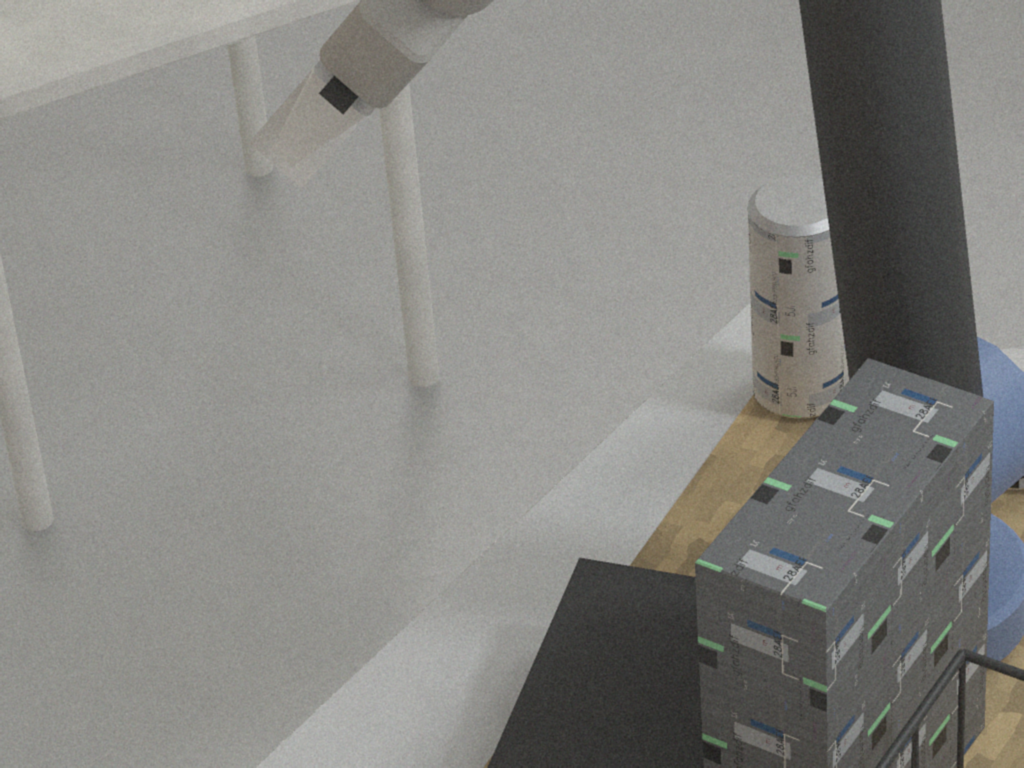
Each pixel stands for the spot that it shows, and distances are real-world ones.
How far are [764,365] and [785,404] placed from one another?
2.6 cm

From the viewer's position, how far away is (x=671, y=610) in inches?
68.71

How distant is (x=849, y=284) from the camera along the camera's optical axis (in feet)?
5.43

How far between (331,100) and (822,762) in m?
0.47

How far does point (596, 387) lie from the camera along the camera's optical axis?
318.5 centimetres

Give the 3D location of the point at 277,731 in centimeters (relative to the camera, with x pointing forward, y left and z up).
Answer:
(287.4, 19.3, -28.5)

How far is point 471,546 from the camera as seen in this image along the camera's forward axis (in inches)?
119.34

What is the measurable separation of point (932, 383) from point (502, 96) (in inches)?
77.45

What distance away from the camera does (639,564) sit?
184.6cm

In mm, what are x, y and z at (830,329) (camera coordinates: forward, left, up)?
(1888, -172, 29)

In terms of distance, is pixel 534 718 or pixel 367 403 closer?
pixel 534 718

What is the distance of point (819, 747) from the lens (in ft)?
5.11

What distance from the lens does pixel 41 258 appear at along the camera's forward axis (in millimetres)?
3390

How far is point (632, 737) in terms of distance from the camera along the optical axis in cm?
167.9

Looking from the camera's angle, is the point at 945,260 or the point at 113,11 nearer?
the point at 945,260

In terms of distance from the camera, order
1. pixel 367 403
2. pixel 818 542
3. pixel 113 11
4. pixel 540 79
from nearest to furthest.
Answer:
pixel 818 542
pixel 113 11
pixel 367 403
pixel 540 79

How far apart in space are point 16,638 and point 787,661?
154.5 centimetres
